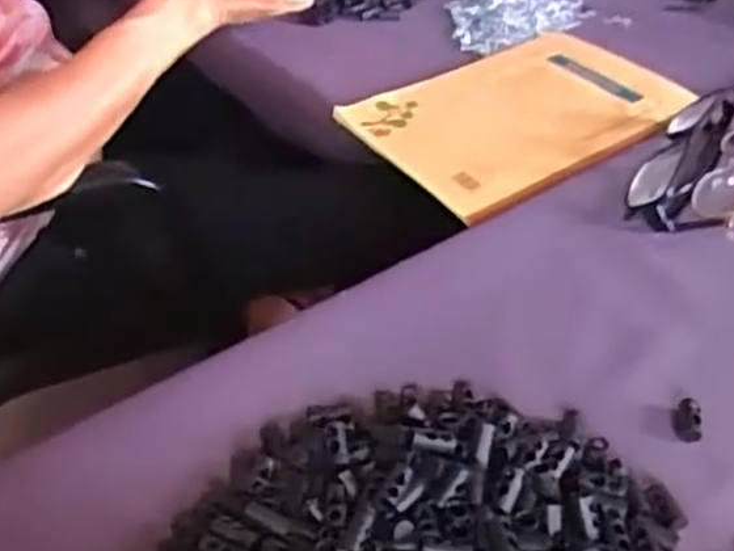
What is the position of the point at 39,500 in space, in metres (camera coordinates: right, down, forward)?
(-0.133, 0.091, 0.354)

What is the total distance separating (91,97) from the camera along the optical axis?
576 millimetres

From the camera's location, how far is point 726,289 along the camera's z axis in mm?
448

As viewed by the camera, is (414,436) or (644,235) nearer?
(414,436)

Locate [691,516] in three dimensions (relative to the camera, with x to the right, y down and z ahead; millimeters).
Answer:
(129, 96, 365)

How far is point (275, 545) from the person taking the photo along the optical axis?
0.328 meters

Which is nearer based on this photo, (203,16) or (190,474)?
(190,474)

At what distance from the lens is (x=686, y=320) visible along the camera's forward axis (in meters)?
0.434

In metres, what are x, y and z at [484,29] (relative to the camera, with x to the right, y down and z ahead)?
(0.096, -0.203, 0.732)

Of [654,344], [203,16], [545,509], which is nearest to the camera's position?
[545,509]

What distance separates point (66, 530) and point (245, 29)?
1.480 feet

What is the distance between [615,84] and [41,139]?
396mm

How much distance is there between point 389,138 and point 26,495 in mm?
333

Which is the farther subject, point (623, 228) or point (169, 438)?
point (623, 228)

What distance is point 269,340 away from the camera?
425 mm

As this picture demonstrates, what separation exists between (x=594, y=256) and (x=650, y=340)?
0.207 feet

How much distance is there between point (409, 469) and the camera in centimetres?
35.3

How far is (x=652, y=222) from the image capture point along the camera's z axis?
1.634 feet

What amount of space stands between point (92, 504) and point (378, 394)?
0.131 metres

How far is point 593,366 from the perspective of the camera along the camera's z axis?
16.42 inches

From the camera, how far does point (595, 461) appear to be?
0.368 m

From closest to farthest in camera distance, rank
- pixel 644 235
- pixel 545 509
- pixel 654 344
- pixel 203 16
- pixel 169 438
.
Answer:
pixel 545 509 < pixel 169 438 < pixel 654 344 < pixel 644 235 < pixel 203 16

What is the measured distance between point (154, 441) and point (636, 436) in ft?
0.685
